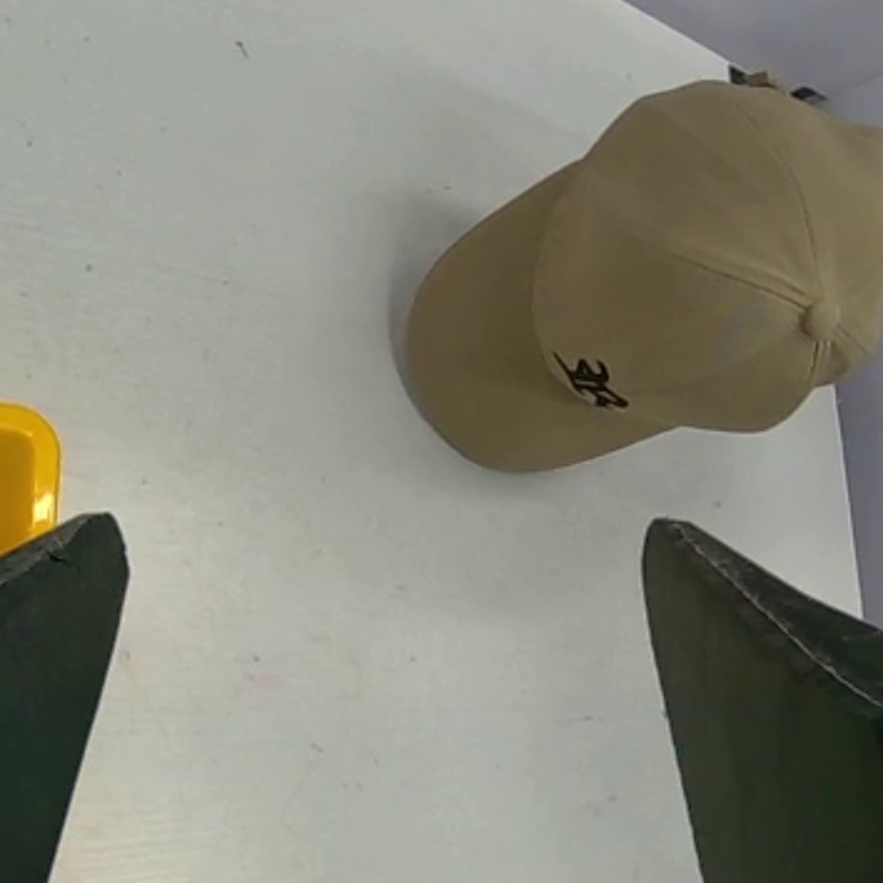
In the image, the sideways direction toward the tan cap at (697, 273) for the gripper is right.
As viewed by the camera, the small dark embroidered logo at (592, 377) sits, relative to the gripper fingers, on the right.
